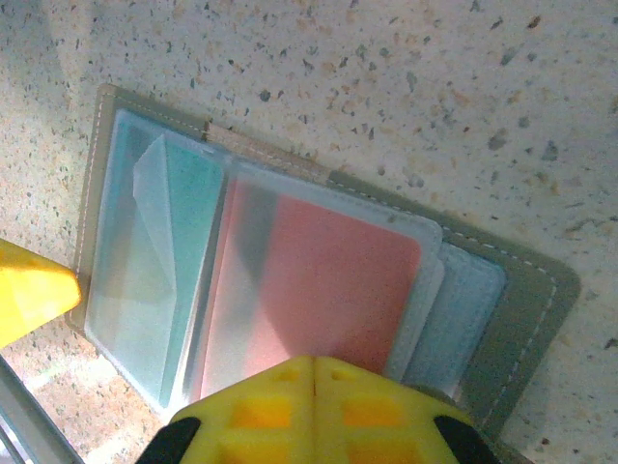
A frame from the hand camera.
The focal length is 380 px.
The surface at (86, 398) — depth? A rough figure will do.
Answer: 18 cm
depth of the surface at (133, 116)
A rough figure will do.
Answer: 13 cm
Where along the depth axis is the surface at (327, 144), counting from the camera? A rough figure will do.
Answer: 10 cm
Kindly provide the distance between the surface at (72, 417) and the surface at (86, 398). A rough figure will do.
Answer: 2 cm
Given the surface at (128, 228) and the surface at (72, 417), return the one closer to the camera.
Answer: the surface at (128, 228)
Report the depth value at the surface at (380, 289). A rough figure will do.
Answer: 8 cm
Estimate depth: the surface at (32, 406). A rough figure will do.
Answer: 21 cm
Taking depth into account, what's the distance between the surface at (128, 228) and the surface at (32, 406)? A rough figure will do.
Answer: 16 cm
